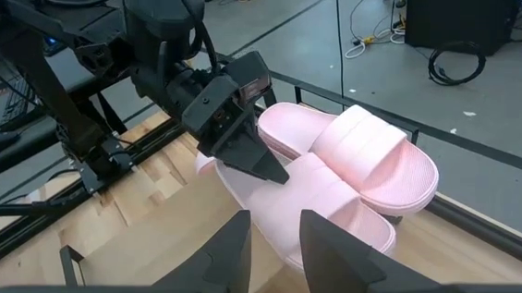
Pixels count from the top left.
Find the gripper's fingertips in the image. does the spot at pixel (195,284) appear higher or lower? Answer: lower
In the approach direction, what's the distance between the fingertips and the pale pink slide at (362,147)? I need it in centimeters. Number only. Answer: 21.3
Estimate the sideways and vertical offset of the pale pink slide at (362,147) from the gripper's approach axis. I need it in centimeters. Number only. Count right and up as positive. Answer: 10.9, -3.6
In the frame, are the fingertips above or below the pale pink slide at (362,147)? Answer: below
